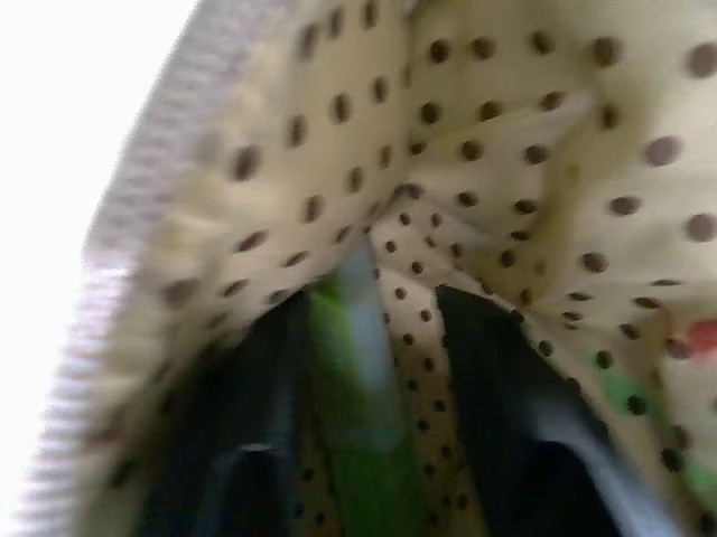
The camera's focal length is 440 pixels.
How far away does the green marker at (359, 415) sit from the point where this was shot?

10.8 cm

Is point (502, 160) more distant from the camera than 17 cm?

No

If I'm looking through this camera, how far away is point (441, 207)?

9.1 cm

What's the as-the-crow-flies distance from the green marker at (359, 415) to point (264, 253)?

5.8 cm

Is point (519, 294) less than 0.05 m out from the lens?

No

